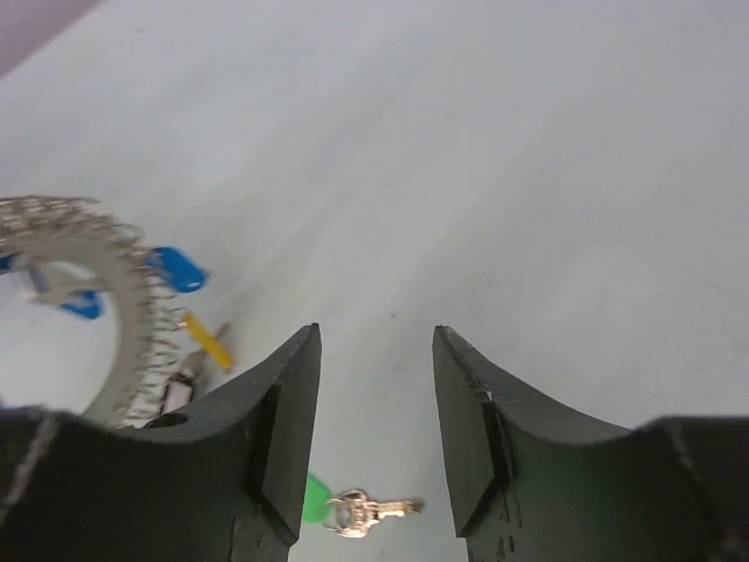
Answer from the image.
If the hand keeps moving straight where it points, how far until the fingertips are level with the yellow key @ <208, 340> in centimetres? Round it.
9
how much left or right till im lined up with the yellow key @ <208, 340>
Measure in centimetres. Round it. Count left as positive.
+12
